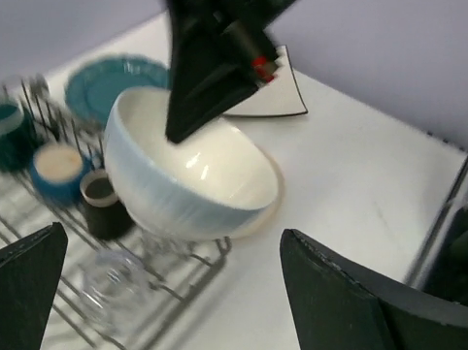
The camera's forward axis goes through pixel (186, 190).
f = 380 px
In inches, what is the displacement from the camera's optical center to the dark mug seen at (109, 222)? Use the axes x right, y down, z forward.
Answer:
(-3.9, 1.6, 19.2)
